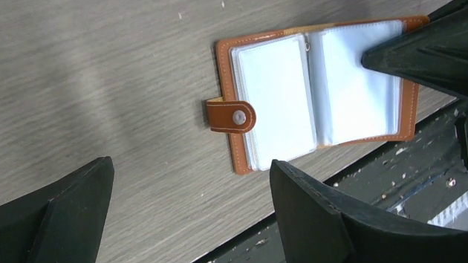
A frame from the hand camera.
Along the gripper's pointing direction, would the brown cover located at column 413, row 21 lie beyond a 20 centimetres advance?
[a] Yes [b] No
b
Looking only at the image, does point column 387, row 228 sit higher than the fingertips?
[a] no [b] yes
a
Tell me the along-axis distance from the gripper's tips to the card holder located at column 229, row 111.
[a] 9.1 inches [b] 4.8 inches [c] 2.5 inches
c
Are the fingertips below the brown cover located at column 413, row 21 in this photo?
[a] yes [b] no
a
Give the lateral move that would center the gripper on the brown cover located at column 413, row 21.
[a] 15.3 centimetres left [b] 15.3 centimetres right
b
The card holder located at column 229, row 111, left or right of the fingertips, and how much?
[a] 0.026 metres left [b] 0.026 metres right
b
